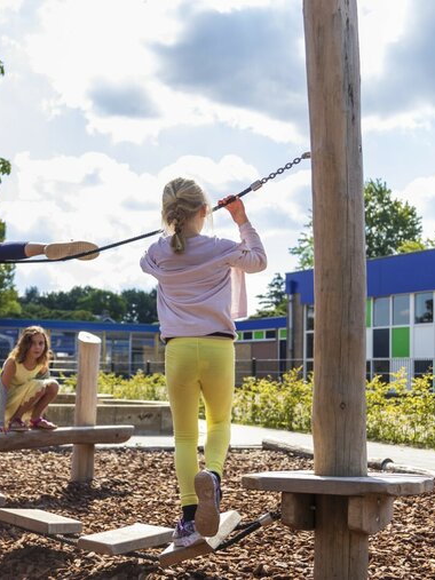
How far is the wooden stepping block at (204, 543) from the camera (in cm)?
411.3
